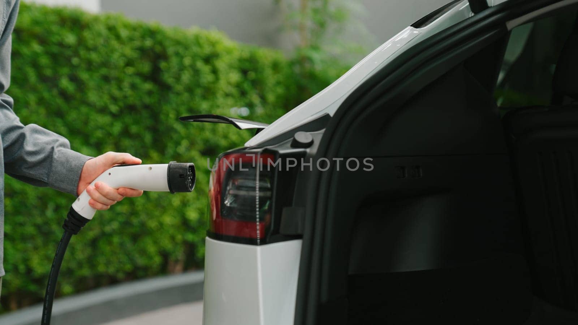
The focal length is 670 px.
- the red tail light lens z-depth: 4.8 feet
